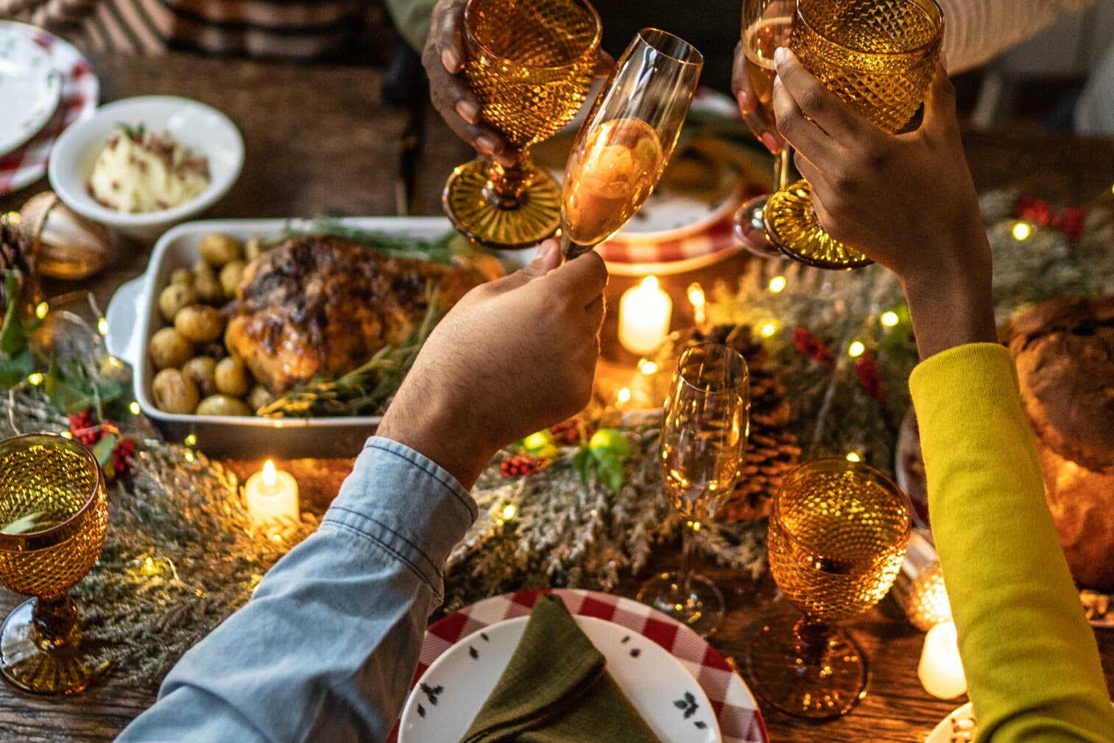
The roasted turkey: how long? roughly 0.22 m
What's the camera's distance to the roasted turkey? roughly 1.26 m
